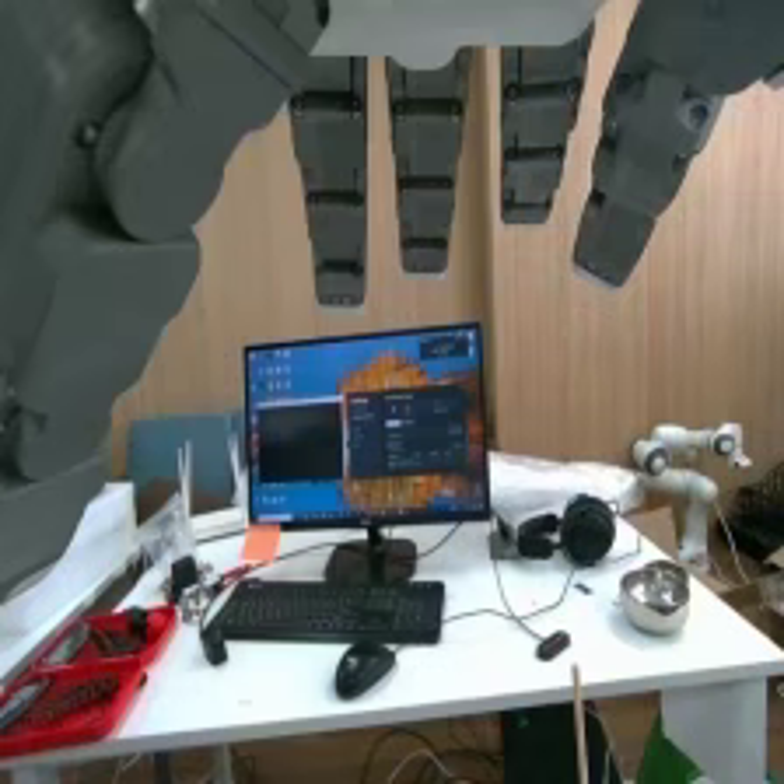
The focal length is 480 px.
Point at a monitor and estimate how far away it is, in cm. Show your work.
Pixel: (372, 435)
Opposite edges: (250, 460), (485, 448)
Apparent span = √((485 − 250)² + (460 − 448)²) = 235 px
Actual span ≈ 53.2 cm
Depth = focal length × actual span ÷ apparent span = 480 × 53.2 ÷ 235 = 108.7 cm
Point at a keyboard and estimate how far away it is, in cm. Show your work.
Pixel: (407, 614)
Opposite edges: (222, 609), (442, 613)
Apparent span = √((442 − 222)² + (613 − 609)²) = 220 px
Actual span ≈ 43.8 cm
Depth = focal length × actual span ÷ apparent span = 480 × 43.8 ÷ 220 = 95.6 cm
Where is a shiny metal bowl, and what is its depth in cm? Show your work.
Pixel: (656, 596)
Opposite edges: (621, 598), (687, 598)
Apparent span = 687 − 621 = 66 px
Actual span ≈ 11.1 cm
Depth = focal length × actual span ÷ apparent span = 480 × 11.1 ÷ 66 = 80.7 cm
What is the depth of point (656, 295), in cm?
276.3
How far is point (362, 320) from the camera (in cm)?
274.9
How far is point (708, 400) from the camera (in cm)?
281.6
